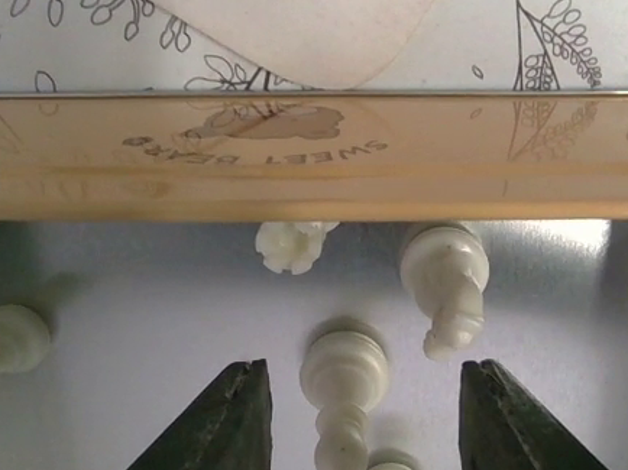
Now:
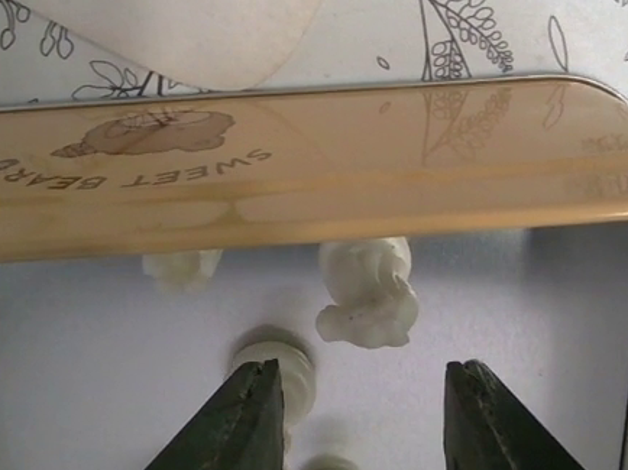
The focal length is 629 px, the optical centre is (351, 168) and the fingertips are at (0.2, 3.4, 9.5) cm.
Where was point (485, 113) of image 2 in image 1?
[571, 123]
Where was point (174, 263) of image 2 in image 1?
[285, 243]
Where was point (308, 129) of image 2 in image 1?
[401, 128]
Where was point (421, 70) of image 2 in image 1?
[513, 80]
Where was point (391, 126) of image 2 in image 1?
[481, 130]
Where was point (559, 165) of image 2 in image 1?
out of view
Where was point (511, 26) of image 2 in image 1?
[602, 44]
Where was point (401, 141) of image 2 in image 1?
[490, 143]
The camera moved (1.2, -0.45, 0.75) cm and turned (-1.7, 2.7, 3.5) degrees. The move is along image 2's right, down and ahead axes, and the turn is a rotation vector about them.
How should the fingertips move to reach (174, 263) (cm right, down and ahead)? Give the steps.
Same point in image 1: (285, 243)
Lens distortion: small
Corrected for the turn = (285, 243) rotated by (1.7, -2.7, -3.5) degrees = (259, 229)
Shift in x = 259 - 174 = 85 px
Pixels from centre = 259 - 351 = -92 px
Depth = (focal length * move right - pixels from centre * move ahead) / shift = (629 * 1.2 - (-92) * 0.75) / 85 = (754.8 - (-69)) / 85 = 823.8 / 85 = 9.7 cm
Right of the camera = (x - centre x) * depth / focal length = (174 - 351) * 9.7 / 629 = -2.7 cm
Down from the camera = (y - centre y) * depth / focal length = (263 - 168) * 9.7 / 629 = 1.5 cm
From the fingertips = (right, down, depth) - fingertips = (-2.7, 1.5, 9.7) - (0.2, 3.4, 9.5) = (-2.9, -1.9, 0.2) cm
Would the fingertips close on that exact spot? maybe
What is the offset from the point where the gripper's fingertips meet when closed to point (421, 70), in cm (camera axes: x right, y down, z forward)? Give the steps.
Same point in image 1: (513, 80)
Lens distortion: small
Corrected for the turn = (513, 80) rotated by (1.7, -2.7, -3.5) degrees = (476, 53)
Shift in x = 476 - 421 = 55 px
Pixels from centre = 476 - 351 = 125 px
Depth = (focal length * move right - pixels from centre * move ahead) / shift = (629 * 1.2 - 125 * 0.75) / 55 = (754.8 - 93.75) / 55 = 661.05 / 55 = 12.0 cm
Right of the camera = (x - centre x) * depth / focal length = (421 - 351) * 12.0 / 629 = 1.3 cm
Down from the camera = (y - centre y) * depth / focal length = (70 - 168) * 12.0 / 629 = -1.9 cm
From the fingertips = (right, down, depth) - fingertips = (1.3, -1.9, 12.0) - (0.2, 3.4, 9.5) = (1.1, -5.3, 2.5) cm
Would the fingertips close on that exact spot? no
